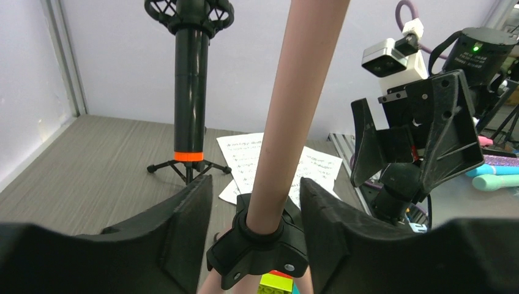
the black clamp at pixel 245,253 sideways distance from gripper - Left 0.5 centimetres.
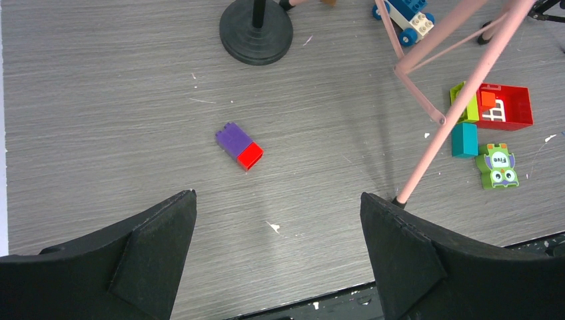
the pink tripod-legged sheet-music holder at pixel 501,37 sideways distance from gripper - Right 20.2 centimetres.
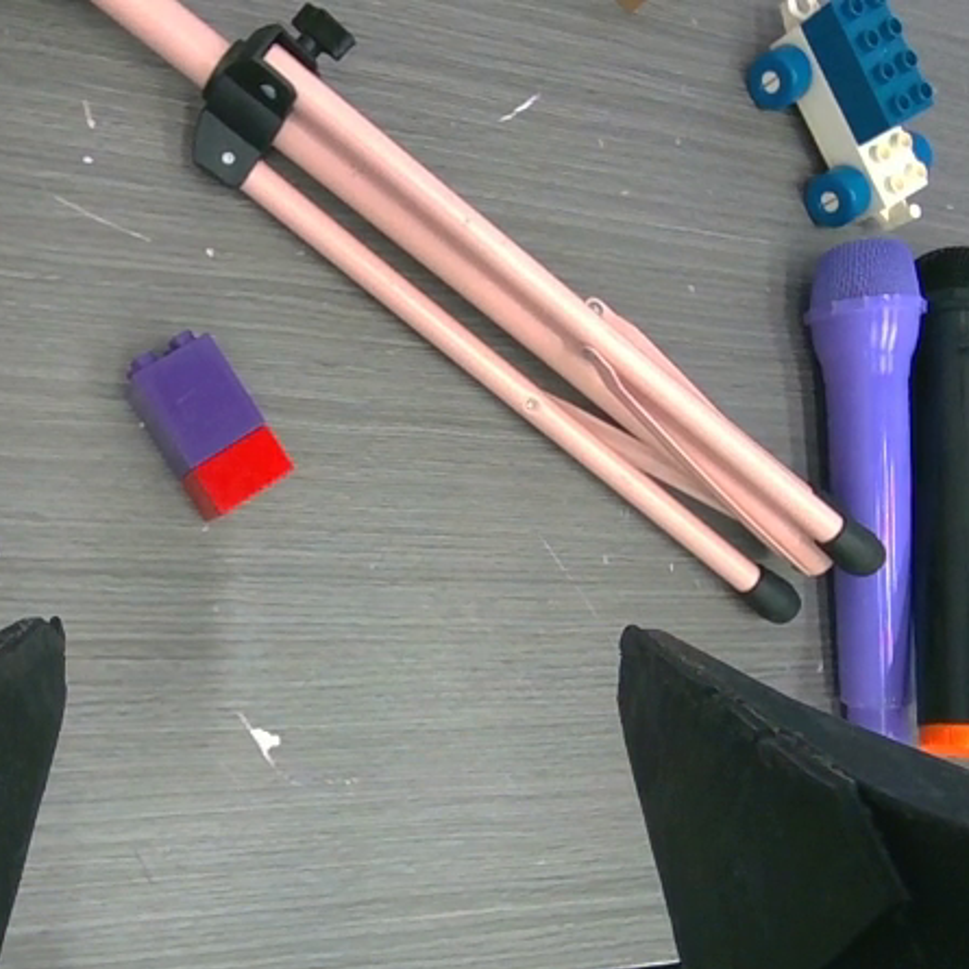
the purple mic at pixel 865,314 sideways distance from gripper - Right 23.2 centimetres.
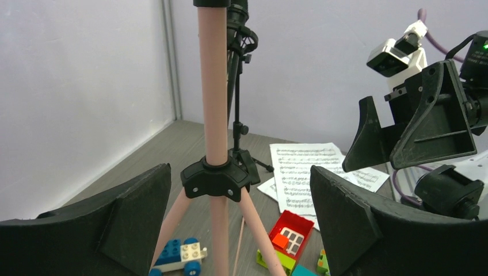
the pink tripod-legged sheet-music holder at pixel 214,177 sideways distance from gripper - Left 2.4 centimetres.
